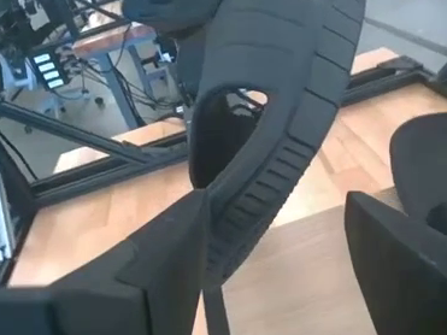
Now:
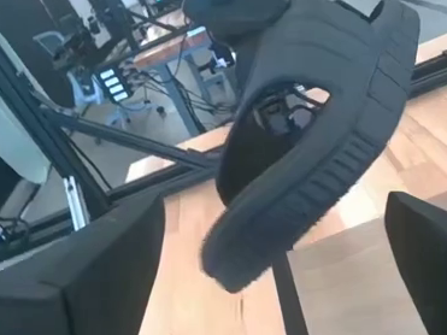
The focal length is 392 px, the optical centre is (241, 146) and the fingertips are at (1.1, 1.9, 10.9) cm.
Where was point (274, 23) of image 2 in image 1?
[214, 15]
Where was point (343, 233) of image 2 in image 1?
[271, 231]
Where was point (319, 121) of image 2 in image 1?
[261, 121]
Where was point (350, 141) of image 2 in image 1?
[287, 142]
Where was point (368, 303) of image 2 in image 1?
[290, 299]
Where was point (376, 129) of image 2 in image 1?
[311, 130]
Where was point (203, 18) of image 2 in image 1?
[143, 18]
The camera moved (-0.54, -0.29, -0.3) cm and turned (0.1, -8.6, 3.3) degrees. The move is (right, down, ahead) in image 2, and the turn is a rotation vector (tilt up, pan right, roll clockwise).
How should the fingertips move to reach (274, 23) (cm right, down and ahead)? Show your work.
In image 1: (214, 15)
Lens distortion: small, but there's too little parallax to triangulate reliably
Estimated depth: about 20.4 cm
Right of the camera = (x - centre x) * depth / focal length = (274 - 241) * 20.4 / 392 = 1.7 cm
Down from the camera = (y - centre y) * depth / focal length = (23 - 146) * 20.4 / 392 = -6.4 cm
Offset = (right, down, depth) - fingertips = (1.7, -6.4, 20.4) - (1.1, 1.9, 10.9) = (0.6, -8.3, 9.5) cm
Between the fingers? no
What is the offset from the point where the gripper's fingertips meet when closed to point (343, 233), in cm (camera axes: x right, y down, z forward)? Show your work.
In image 1: (271, 231)
Lens distortion: small
Without the rotation = (271, 231) rotated by (-0.1, 8.6, -3.3) degrees = (336, 230)
Shift in x = 336 - 343 = -7 px, too small to triangulate
Estimated depth: about 28.3 cm
Right of the camera = (x - centre x) * depth / focal length = (343 - 241) * 28.3 / 392 = 7.4 cm
Down from the camera = (y - centre y) * depth / focal length = (233 - 146) * 28.3 / 392 = 6.3 cm
Offset = (right, down, depth) - fingertips = (7.4, 6.3, 28.3) - (1.1, 1.9, 10.9) = (6.3, 4.4, 17.4) cm
Between the fingers? no
